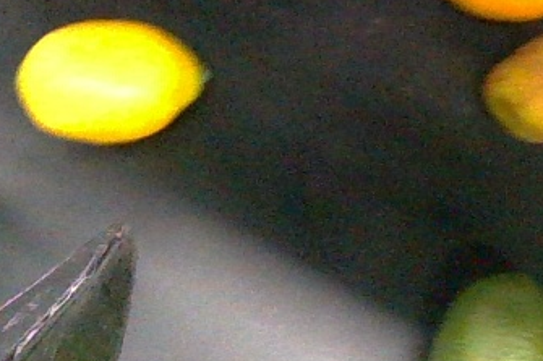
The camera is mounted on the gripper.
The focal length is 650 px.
Judging from the image, the lemon located at (104,81) is about 9 centimetres long.
The width of the lemon located at (104,81) is 6 centimetres.
As far as I can tell, the lemon located at (104,81) is 29 centimetres from the camera.
